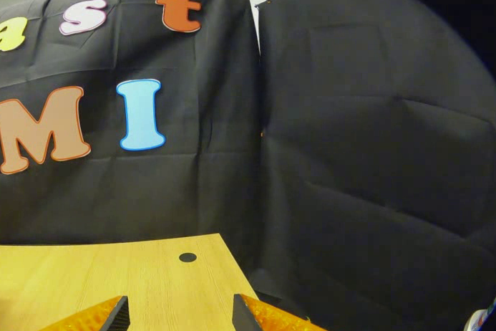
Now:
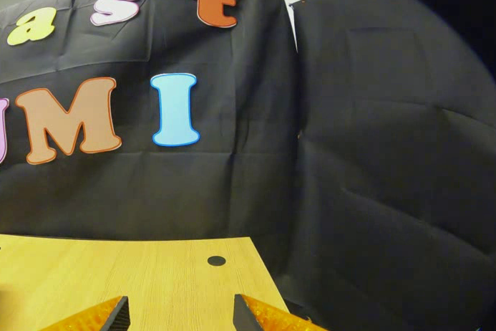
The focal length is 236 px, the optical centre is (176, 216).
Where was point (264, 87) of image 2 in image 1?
[226, 88]
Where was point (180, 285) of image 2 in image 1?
[154, 283]
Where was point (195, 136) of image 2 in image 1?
[160, 139]
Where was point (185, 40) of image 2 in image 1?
[149, 46]
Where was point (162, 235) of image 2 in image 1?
[135, 237]
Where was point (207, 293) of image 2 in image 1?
[180, 288]
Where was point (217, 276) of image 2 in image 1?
[189, 272]
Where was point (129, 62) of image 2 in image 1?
[95, 70]
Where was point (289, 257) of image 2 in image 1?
[261, 251]
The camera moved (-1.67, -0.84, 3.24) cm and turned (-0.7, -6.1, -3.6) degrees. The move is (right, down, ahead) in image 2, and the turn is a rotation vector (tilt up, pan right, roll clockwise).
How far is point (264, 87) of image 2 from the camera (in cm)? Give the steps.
Same point in image 1: (226, 88)
Lens distortion: too large to triangulate
Estimated depth ~ 75.6 cm
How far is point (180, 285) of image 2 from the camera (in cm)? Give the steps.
Same point in image 1: (154, 283)
Lens distortion: too large to triangulate
Estimated depth ~ 62.0 cm
